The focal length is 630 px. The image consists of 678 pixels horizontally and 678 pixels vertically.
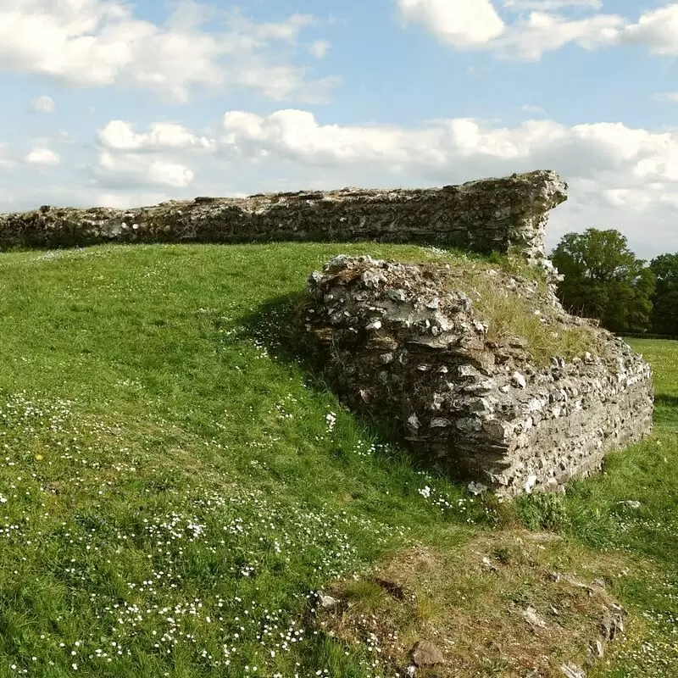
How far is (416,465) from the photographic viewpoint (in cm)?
1005

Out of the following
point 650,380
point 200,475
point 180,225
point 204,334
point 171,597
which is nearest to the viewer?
point 171,597

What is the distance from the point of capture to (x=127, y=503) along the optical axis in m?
7.45

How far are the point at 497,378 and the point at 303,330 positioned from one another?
4.04 metres

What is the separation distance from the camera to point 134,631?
605 cm

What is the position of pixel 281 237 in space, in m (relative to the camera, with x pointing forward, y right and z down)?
(22.33, -2.04, -3.61)

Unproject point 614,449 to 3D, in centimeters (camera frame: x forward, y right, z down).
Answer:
(1352, 594, 239)

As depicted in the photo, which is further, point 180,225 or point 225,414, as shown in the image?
point 180,225

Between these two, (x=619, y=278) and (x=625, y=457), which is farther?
(x=619, y=278)

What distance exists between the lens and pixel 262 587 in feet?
22.3

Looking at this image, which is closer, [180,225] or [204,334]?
[204,334]

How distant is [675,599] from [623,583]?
0.66m

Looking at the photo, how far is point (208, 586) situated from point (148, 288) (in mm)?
9571

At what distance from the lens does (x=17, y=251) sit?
83.5 feet

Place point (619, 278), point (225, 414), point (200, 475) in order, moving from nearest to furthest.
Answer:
1. point (200, 475)
2. point (225, 414)
3. point (619, 278)

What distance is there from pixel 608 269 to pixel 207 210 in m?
43.0

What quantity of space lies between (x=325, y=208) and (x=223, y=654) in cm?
1759

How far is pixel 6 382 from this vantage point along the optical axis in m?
9.64

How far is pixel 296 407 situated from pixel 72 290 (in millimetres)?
7401

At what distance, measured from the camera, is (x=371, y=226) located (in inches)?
845

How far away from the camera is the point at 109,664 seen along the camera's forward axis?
225 inches

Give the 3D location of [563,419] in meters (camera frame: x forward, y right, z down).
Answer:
(11.31, 4.05, 1.45)

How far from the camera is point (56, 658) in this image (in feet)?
18.6
